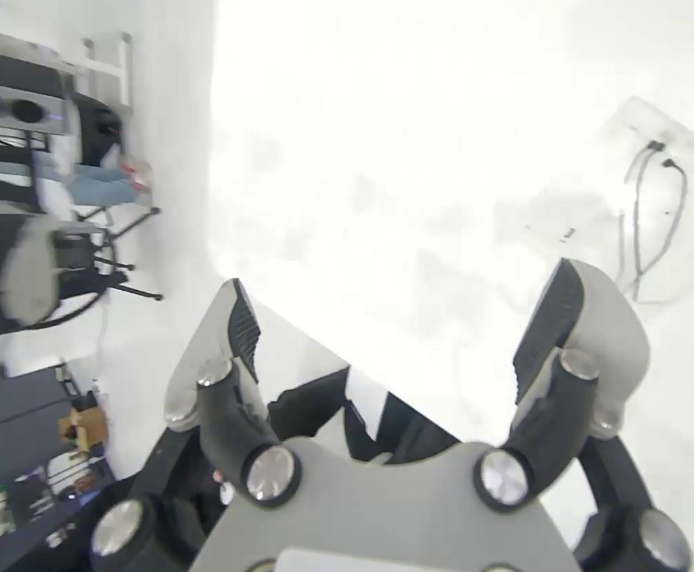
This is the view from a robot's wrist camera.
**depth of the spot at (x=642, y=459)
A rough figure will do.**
around 189 mm

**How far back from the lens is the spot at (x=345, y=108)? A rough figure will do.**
around 292 mm

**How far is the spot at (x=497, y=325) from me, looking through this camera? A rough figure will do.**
around 235 mm

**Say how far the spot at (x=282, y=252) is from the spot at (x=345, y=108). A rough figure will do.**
around 187 mm

